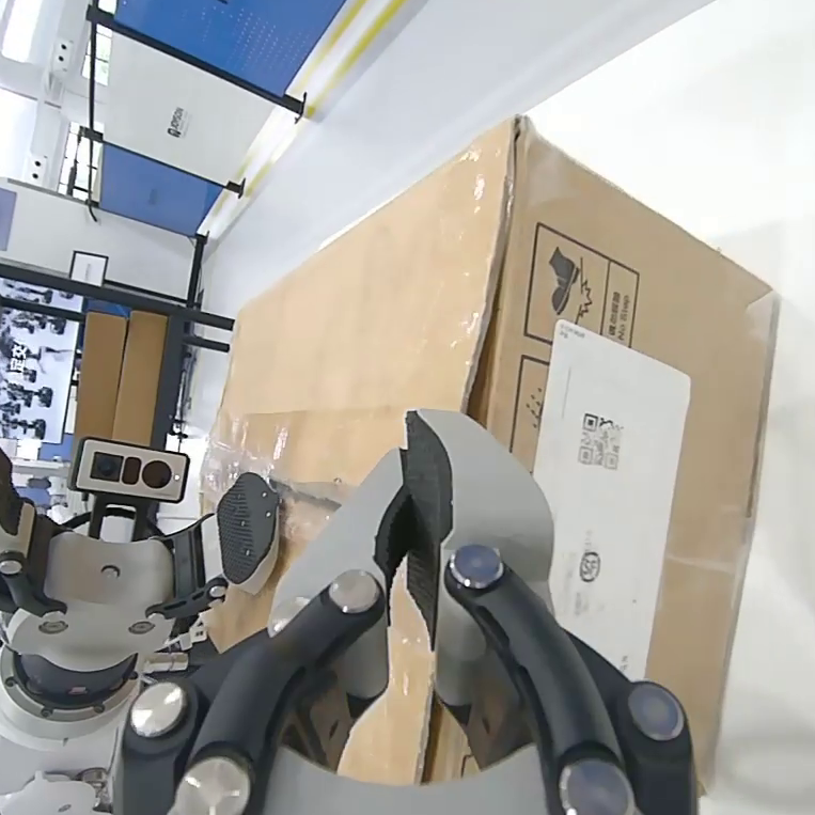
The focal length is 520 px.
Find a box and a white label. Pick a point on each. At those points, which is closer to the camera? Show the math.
Box: at (513, 263), depth ≈ 15.3 cm
White label: at (612, 420), depth ≈ 17.9 cm
Comparison: 15.3 < 17.9
Closer: box
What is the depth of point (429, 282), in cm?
17.5
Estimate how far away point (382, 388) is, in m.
0.182
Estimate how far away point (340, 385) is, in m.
0.215
